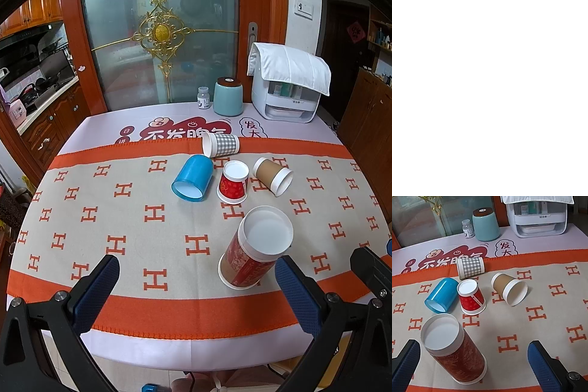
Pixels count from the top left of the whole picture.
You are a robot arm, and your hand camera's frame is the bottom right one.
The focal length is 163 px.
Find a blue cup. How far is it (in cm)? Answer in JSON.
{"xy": [440, 294], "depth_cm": 45.6}
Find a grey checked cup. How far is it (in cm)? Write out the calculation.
Location: (470, 268)
Endpoints: (457, 269), (483, 263)
Size in pixels = sqrt((483 - 457)**2 + (269 - 263)**2) = 27 px
Physical size ~ 9.0 cm
Distance from the camera = focal length * physical size / size in pixels = 163 * 9.0 / 27 = 54.3 cm
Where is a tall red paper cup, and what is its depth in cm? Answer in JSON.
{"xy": [457, 354], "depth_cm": 23.5}
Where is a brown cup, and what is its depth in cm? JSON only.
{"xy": [509, 287], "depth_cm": 40.3}
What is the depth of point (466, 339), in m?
0.248
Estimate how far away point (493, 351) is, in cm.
37.2
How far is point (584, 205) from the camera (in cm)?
223.1
